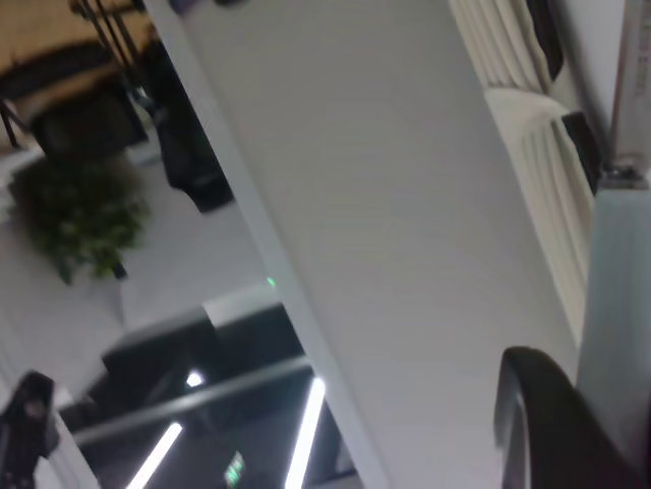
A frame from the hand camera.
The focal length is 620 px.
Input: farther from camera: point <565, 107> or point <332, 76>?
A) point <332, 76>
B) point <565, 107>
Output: A)
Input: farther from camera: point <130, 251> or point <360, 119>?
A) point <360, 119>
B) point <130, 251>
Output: B)
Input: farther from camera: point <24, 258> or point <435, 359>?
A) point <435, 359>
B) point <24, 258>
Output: B)
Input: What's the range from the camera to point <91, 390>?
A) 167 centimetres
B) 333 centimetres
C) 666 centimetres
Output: C)
